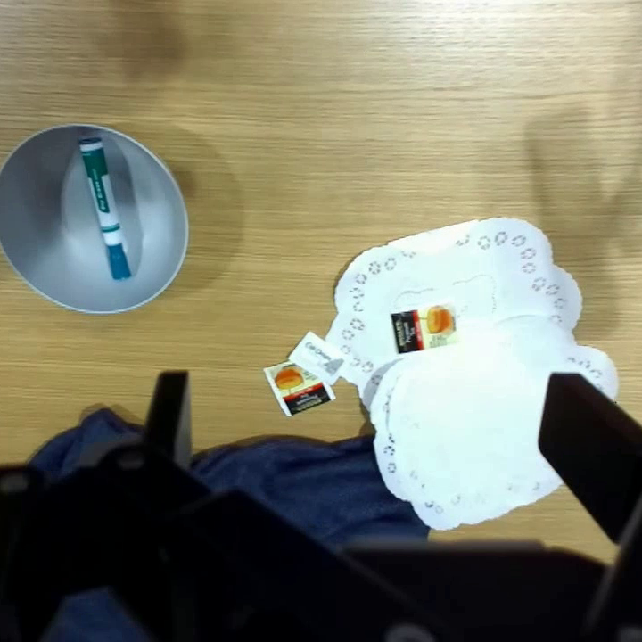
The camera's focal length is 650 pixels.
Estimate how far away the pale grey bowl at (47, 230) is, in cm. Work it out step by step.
Physical span ≈ 16.8 cm
Opposite edges: (90, 126), (90, 313)
Span in pixels = 313 − 126 = 187 px
Distance = focal length × physical span ÷ span in pixels = 650 × 16.8 ÷ 187 = 58.4 cm
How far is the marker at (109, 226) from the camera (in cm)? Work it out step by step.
Physical span ≈ 13.4 cm
Opposite edges: (89, 138), (121, 279)
Span in pixels = √((121 − 89)² + (279 − 138)²) = 145 px
Distance = focal length × physical span ÷ span in pixels = 650 × 13.4 ÷ 145 = 60.1 cm
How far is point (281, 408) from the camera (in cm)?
71.3
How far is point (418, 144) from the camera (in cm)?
59.0
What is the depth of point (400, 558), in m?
0.095
